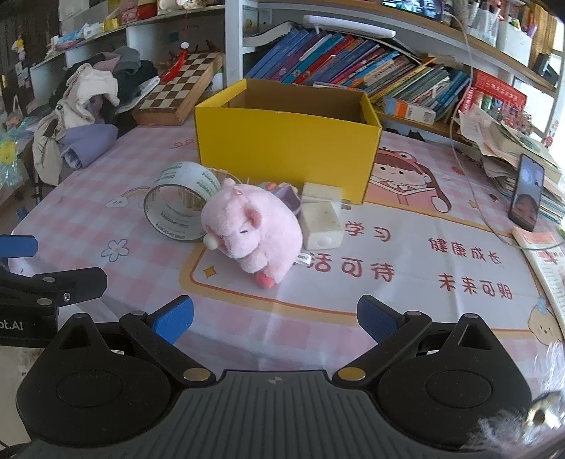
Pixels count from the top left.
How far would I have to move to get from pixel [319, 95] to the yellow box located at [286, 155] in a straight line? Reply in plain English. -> 211 mm or so.
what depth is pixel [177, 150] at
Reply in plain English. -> Depth: 465 mm.
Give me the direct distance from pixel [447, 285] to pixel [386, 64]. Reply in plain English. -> About 600 mm apart.
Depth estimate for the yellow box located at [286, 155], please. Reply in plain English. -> 329 mm or so.
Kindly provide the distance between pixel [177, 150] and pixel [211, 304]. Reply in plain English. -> Looks like 345 mm.
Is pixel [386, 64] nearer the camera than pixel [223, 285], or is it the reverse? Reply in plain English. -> The closer one is pixel [223, 285].
